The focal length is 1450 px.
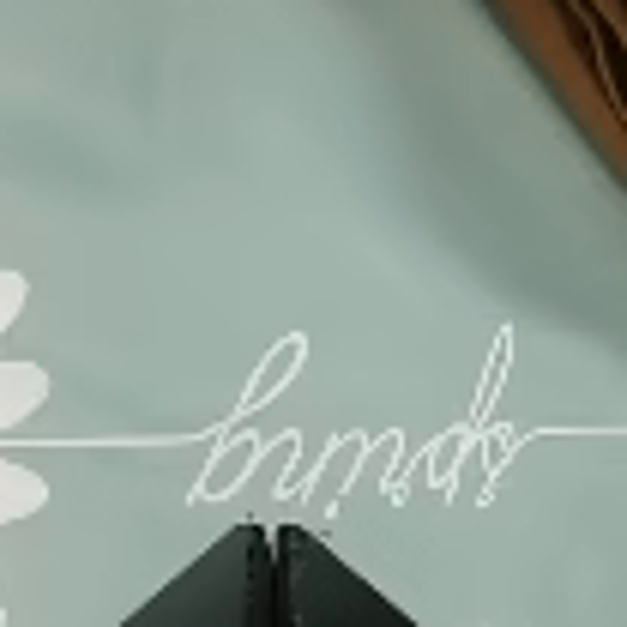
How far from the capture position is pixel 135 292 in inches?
11.49

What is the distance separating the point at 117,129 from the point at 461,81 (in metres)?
0.09

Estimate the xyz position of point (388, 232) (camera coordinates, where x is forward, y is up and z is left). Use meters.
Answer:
(0.331, 0.019, -0.017)

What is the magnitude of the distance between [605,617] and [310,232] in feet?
0.46

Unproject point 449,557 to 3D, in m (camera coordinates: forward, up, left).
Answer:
(0.346, -0.059, -0.033)

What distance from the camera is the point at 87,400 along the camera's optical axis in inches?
11.27

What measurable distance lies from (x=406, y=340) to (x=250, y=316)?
0.04 m

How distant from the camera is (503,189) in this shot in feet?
1.16

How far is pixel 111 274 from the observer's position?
0.29m

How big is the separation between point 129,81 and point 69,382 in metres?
0.06

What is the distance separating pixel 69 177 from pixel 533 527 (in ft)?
0.51

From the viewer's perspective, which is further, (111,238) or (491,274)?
(491,274)

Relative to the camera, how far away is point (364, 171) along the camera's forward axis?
0.33 m

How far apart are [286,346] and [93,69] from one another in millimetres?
73

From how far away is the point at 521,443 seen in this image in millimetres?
360

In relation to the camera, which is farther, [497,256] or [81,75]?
[497,256]

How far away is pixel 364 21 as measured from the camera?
324 mm

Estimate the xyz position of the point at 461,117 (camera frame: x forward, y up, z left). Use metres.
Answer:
(0.343, 0.046, -0.035)

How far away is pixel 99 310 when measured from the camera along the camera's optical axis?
0.29 meters

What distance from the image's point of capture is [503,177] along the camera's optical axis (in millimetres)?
352

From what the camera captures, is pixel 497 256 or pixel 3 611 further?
pixel 497 256
